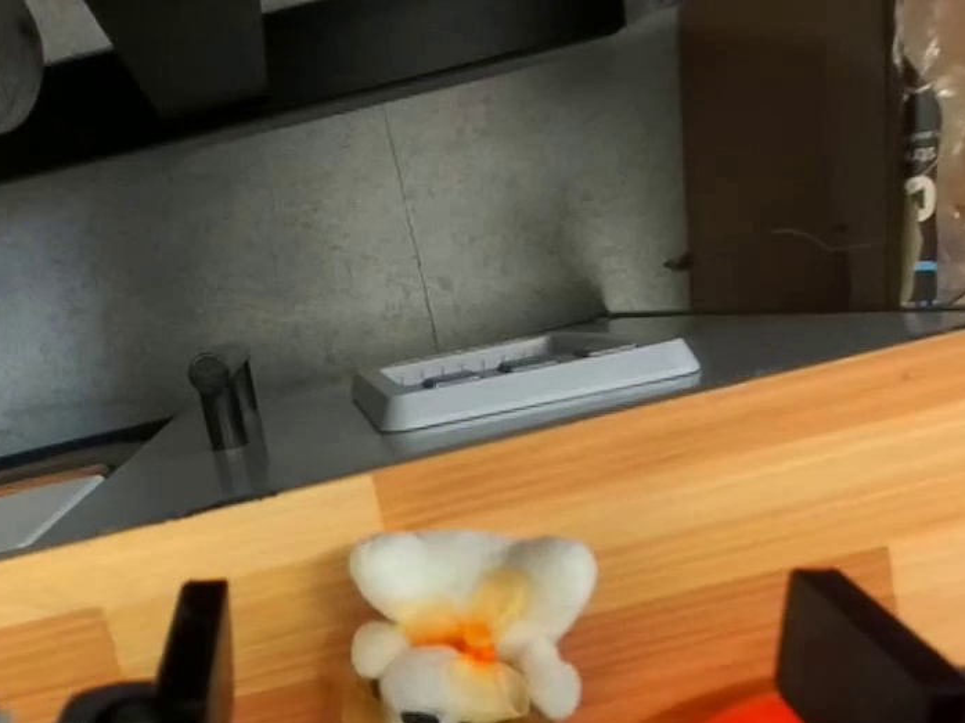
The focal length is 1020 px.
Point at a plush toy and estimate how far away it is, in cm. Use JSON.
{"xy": [478, 597], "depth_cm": 21.3}
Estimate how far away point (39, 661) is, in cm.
24.4
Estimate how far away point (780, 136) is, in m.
0.583
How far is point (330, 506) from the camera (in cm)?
24.0
